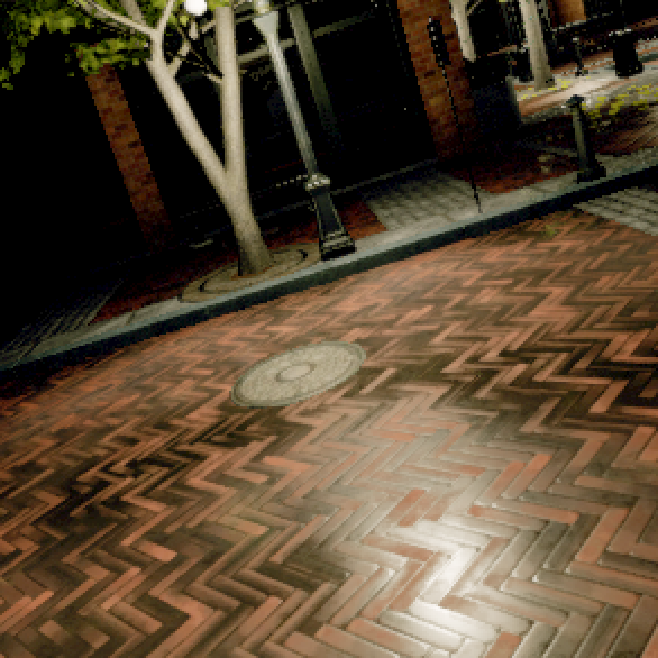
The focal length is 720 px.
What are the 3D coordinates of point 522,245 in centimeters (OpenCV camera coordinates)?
(172, -78, 675)

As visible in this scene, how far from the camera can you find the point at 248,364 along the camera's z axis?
5.91 metres

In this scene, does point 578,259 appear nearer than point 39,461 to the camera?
No

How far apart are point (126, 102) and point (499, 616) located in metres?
10.3

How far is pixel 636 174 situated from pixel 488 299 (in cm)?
282

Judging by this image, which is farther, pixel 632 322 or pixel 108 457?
pixel 108 457

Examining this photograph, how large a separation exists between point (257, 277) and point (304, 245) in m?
1.05

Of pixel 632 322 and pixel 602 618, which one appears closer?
pixel 602 618

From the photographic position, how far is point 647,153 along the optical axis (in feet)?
26.3

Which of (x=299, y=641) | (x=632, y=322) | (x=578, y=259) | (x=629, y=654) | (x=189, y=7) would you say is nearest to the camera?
(x=629, y=654)

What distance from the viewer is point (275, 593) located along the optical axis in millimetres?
3166

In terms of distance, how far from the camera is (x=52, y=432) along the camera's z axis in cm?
575

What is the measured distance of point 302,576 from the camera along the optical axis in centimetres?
323

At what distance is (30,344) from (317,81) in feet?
20.3

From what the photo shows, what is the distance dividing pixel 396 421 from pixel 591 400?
1046 millimetres

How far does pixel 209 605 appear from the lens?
10.5 feet

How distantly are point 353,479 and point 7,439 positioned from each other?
352 cm

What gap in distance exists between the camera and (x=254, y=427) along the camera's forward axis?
15.6 feet

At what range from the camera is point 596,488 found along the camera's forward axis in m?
3.26

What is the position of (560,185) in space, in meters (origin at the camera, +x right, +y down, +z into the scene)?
(2.40, -1.55, 7.86)

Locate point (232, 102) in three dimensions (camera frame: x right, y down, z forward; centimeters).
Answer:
(-110, -254, 777)

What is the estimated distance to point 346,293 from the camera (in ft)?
22.9

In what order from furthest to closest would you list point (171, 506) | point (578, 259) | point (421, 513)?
point (578, 259) → point (171, 506) → point (421, 513)
